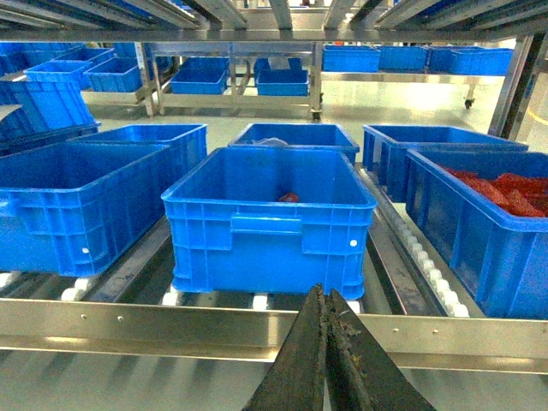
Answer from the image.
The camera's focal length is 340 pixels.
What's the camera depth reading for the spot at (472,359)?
From where the picture was taken, the spot at (472,359) is about 51.5 cm away.
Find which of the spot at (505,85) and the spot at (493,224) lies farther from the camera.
When the spot at (505,85) and the spot at (493,224) are compared by camera distance, the farther is the spot at (505,85).
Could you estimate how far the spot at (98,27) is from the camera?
The spot at (98,27) sits 112.6 cm from the camera.
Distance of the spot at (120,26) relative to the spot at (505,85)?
The Euclidean distance from the spot at (505,85) to the spot at (120,26) measures 127.8 cm.
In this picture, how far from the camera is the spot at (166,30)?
The spot at (166,30) appears at a camera distance of 116.2 cm.
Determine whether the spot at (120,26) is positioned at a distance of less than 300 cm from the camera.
yes
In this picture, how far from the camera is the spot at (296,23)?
The spot at (296,23) is at a depth of 113.3 cm.
